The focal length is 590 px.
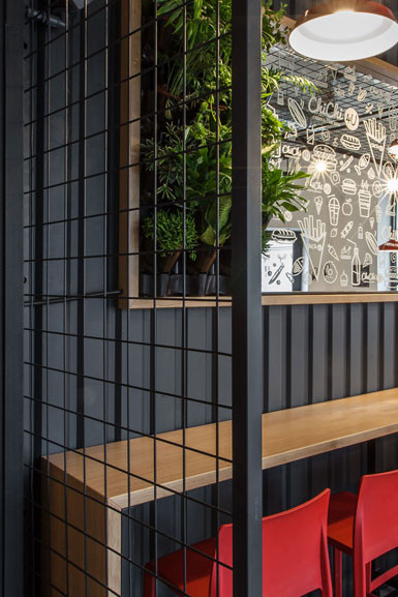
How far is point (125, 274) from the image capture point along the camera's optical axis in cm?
201

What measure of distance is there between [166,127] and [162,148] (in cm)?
7

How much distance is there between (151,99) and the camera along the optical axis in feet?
6.58

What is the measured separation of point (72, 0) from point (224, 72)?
1.64 feet

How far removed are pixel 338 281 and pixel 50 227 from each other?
1.43m

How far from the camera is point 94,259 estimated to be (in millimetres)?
2019

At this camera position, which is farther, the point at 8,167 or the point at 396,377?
the point at 396,377

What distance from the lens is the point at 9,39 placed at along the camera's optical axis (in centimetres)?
177

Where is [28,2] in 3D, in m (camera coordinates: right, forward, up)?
(-0.52, 1.83, 0.91)

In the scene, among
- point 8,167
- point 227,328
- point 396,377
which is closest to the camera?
point 8,167

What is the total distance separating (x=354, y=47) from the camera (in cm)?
205

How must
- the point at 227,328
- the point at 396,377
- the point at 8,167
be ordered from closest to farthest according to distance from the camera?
1. the point at 8,167
2. the point at 227,328
3. the point at 396,377

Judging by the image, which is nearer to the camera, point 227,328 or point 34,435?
point 34,435

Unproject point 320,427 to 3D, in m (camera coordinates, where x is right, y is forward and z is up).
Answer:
(0.47, 2.20, -0.49)

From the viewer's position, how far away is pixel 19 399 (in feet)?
5.90

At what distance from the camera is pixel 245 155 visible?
41.6 inches

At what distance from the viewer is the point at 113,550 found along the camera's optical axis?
1517 millimetres

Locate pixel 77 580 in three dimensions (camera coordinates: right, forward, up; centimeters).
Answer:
(-33, 167, -77)

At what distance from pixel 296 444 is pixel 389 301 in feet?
4.23

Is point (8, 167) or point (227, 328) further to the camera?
point (227, 328)

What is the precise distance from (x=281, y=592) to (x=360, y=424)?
79cm

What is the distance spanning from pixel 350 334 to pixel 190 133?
144 centimetres

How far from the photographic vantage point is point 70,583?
169 centimetres
